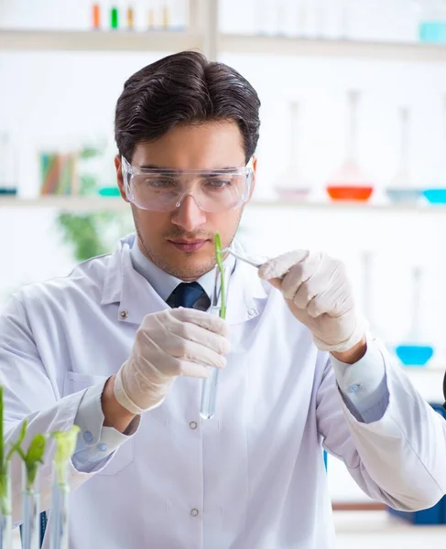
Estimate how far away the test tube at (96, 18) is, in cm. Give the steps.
Opposite edges: (95, 3), (96, 29)
Actual size ≈ 9.2 cm
Size in pixels = √((96 - 95)² + (29 - 3)²) = 26 px
Focal length ≈ 830 px
Distance from the camera = focal length · actual size / size in pixels = 830 · 9.2 / 26 = 293.7 cm
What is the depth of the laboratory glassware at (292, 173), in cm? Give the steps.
Opposite edges: (293, 99), (293, 201)
Actual size ≈ 36.5 cm
Size in pixels = 201 - 99 = 102 px
Distance from the camera = focal length · actual size / size in pixels = 830 · 36.5 / 102 = 297.0 cm
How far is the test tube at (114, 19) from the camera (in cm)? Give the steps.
Opposite edges: (114, 6), (114, 29)
Actual size ≈ 8.2 cm
Size in pixels = 29 - 6 = 23 px
Distance from the camera = focal length · actual size / size in pixels = 830 · 8.2 / 23 = 295.9 cm
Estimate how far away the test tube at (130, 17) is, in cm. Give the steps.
Opposite edges: (130, 6), (130, 29)
Actual size ≈ 8.3 cm
Size in pixels = 29 - 6 = 23 px
Distance from the camera = focal length · actual size / size in pixels = 830 · 8.3 / 23 = 299.5 cm
